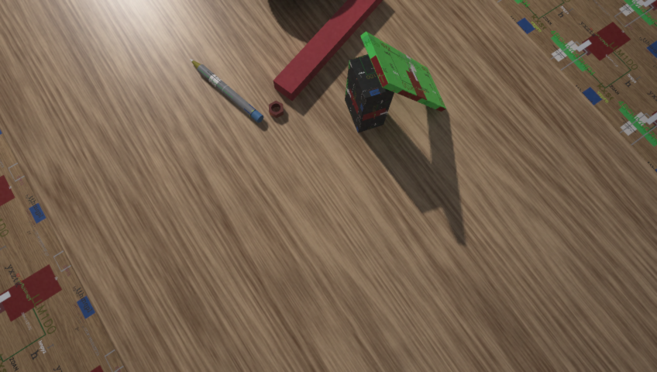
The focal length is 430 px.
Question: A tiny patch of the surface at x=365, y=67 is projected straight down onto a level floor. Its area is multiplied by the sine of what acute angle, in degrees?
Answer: 90°

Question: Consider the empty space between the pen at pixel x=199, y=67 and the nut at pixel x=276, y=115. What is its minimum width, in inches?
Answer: 0.3 inches

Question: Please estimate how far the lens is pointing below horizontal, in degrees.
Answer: 74°

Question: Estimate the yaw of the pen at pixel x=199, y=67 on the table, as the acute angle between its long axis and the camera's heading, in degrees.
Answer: 52°

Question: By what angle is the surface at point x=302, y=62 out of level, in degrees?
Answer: 0°

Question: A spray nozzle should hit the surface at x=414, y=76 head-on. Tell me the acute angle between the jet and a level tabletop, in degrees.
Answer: 40°

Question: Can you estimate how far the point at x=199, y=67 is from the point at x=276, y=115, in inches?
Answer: 4.3 inches

